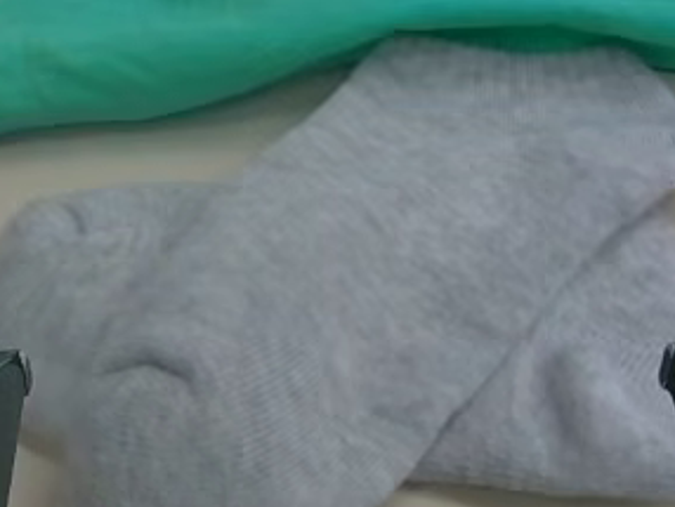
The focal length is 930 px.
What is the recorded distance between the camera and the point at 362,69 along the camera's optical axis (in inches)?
10.03

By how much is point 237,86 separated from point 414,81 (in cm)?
4.8

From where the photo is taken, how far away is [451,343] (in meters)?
0.181

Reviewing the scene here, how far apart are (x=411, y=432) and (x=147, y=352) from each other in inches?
1.97

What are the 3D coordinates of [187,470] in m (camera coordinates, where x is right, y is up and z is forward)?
(-0.025, -0.037, 0.153)

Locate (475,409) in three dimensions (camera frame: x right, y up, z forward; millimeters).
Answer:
(25, -29, 176)

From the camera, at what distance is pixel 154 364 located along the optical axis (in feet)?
0.540

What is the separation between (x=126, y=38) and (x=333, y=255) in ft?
0.341

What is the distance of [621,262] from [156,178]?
0.120 meters

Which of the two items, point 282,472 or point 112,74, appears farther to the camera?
point 112,74

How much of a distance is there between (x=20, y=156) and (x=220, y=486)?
146 millimetres

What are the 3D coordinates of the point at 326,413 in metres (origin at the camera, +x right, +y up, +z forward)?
(-0.002, -0.029, 0.166)

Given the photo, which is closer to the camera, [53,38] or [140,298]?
[140,298]

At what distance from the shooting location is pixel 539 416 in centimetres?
17.4

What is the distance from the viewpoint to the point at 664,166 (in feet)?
0.692

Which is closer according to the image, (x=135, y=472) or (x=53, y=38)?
(x=135, y=472)

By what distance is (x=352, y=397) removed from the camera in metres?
0.170

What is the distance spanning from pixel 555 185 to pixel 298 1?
3.88 inches

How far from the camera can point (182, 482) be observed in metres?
0.153

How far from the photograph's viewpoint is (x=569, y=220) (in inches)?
7.85

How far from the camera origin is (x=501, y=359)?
179 millimetres
